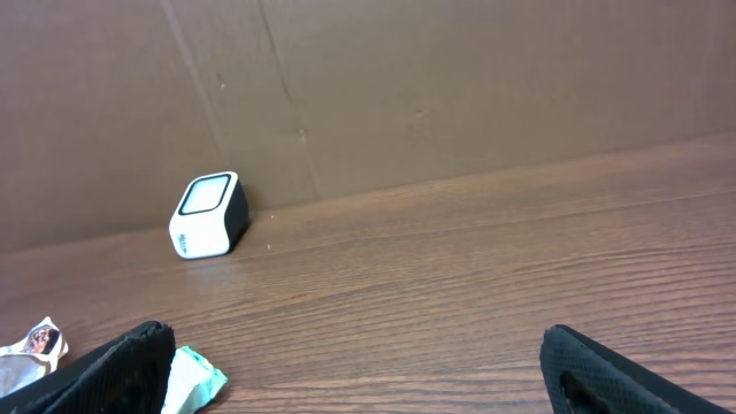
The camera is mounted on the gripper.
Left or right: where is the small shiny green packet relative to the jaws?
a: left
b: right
a
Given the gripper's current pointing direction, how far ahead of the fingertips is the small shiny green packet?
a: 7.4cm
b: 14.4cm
b
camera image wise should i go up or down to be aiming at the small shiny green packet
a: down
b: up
a
